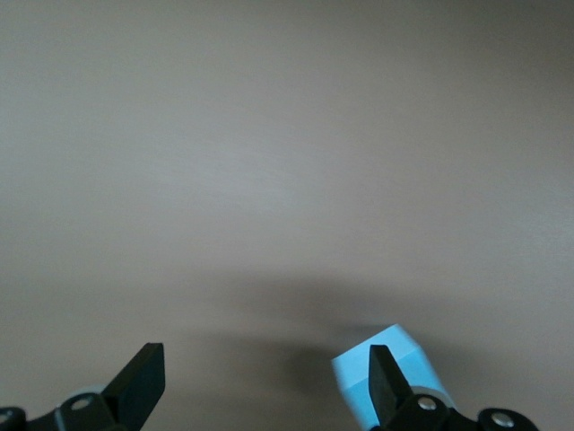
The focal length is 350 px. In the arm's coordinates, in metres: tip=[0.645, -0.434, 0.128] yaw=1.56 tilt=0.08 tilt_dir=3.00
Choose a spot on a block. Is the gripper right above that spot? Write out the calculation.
Block: at (404, 353)
Where the gripper would land: (276, 288)
Error right in the picture ≈ 0.102 m
Error up in the picture ≈ -0.047 m
Picture right, in the arm's axes = (cos(yaw), sin(yaw)) = (cos(1.56), sin(1.56)) = (0.011, 1.000)
Picture up, in the arm's axes = (-sin(yaw), cos(yaw)) = (-1.000, 0.011)
Move = error right × picture right + error up × picture up = 0.102 × (0.011, 1.000) + (-0.047) × (-1.000, 0.011) = (0.048, 0.101) m
New position = tip + move = (0.645, -0.434) + (0.048, 0.101) = (0.693, -0.333) m
Distance to move = √(0.048² + 0.101²) = 0.112 m
Lined up (within 0.02 m)? 0.112 ≥ 0.02, so no
